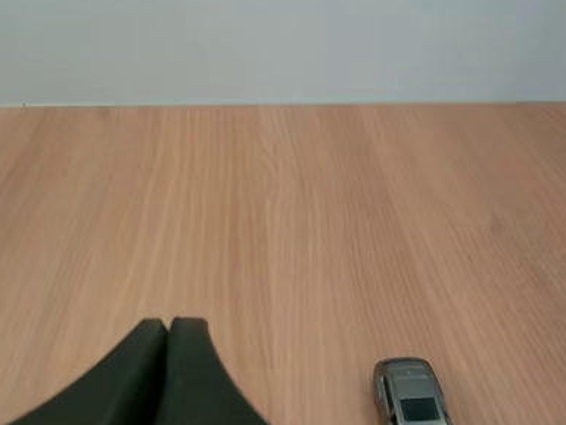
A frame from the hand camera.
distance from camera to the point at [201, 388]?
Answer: 0.085 metres.
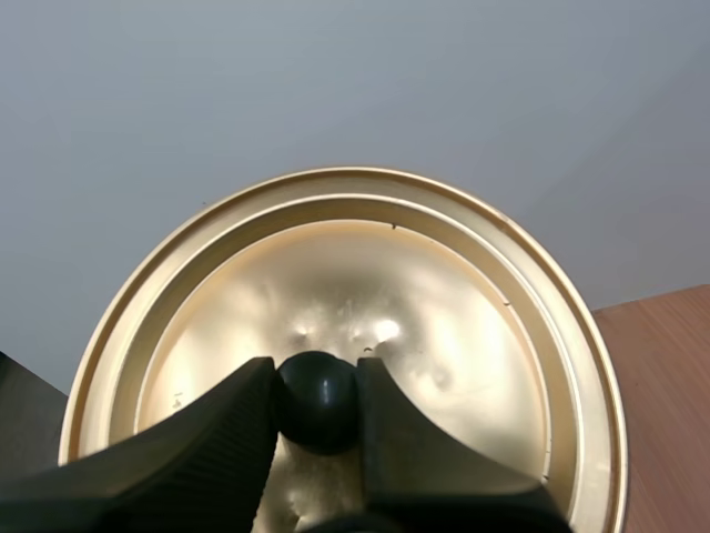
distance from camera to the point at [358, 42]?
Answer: 0.304 metres.
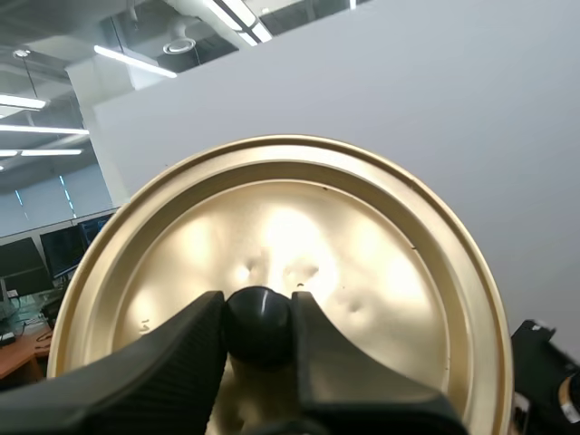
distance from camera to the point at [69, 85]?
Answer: 3.646 metres.
